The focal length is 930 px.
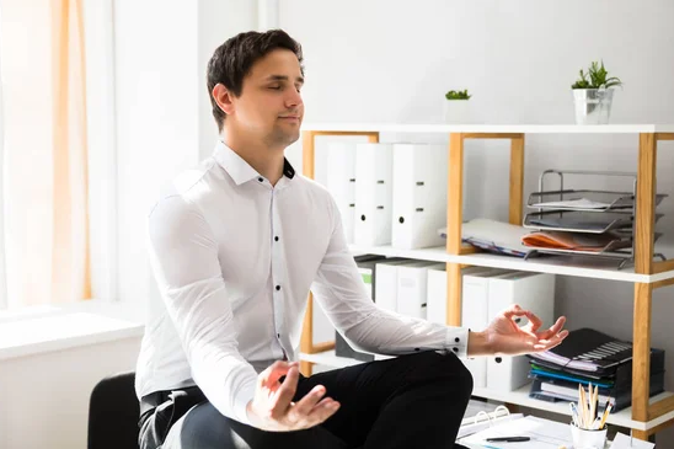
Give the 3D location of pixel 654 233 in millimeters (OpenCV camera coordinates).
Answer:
(805, 22, 2368)

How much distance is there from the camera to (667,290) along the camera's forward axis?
248 cm

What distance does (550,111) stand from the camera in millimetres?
2636

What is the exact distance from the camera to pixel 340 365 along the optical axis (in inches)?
109

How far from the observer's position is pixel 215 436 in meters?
1.56

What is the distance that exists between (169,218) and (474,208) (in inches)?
52.2

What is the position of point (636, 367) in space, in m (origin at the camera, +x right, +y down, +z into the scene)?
(0.70, 0.33, 2.19)

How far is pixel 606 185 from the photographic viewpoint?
8.34ft

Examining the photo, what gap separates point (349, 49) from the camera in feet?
10.1

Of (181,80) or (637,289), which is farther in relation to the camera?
(181,80)

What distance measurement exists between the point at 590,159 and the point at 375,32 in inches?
33.0

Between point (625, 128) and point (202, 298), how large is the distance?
1074 mm

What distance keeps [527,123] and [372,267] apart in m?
0.61

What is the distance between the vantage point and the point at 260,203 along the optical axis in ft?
6.17

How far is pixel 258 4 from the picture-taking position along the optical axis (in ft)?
10.5

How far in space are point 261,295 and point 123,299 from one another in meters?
1.52

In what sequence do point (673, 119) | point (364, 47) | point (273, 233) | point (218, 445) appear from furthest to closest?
point (364, 47) → point (673, 119) → point (273, 233) → point (218, 445)

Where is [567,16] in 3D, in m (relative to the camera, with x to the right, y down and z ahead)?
(0.64, -0.58, 2.59)

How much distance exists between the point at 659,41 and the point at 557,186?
0.47m

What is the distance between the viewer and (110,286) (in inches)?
128

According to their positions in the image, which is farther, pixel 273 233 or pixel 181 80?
pixel 181 80

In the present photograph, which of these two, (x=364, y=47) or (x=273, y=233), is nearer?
(x=273, y=233)

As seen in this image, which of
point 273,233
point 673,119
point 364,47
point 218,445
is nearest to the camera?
point 218,445
